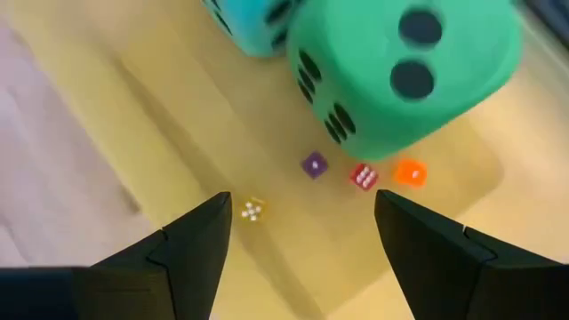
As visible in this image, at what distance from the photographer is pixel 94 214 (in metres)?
0.20

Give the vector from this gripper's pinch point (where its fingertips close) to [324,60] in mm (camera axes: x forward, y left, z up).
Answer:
(7, -6, 58)

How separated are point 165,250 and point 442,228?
6.8 centimetres

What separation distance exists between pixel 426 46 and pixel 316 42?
0.04m

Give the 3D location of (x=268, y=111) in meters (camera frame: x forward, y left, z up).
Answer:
(0.195, 0.010, 0.032)

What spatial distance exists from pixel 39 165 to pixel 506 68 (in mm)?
272

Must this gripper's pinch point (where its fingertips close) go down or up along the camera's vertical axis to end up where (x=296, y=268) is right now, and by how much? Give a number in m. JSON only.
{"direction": "down", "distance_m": 0.053}

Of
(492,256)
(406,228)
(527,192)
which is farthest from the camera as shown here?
(527,192)

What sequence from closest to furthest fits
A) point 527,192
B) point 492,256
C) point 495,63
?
point 492,256, point 495,63, point 527,192

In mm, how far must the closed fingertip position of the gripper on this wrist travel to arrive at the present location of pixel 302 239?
88

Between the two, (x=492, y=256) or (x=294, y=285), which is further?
(x=294, y=285)

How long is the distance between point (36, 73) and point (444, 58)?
0.831 feet

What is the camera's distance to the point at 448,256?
0.222 feet

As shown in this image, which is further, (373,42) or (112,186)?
(112,186)

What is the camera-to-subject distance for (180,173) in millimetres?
196

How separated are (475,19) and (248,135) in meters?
0.13

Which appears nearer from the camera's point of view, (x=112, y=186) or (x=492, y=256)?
(x=492, y=256)

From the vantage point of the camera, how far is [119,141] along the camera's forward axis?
0.650 feet

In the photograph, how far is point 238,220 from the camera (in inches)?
7.58

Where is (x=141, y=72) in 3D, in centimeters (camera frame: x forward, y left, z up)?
(19.9, 9.8, 6.0)

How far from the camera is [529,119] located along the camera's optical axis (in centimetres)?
18.5

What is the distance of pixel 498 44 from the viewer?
0.11 m

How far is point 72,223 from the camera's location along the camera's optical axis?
0.20 meters

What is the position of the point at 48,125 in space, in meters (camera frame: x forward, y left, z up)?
(0.200, 0.164, 0.024)

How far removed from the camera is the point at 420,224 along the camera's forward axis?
0.08m

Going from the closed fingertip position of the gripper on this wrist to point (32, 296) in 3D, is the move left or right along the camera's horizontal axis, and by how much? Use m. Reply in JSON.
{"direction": "left", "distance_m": 0.043}

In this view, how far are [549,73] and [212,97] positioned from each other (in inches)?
8.72
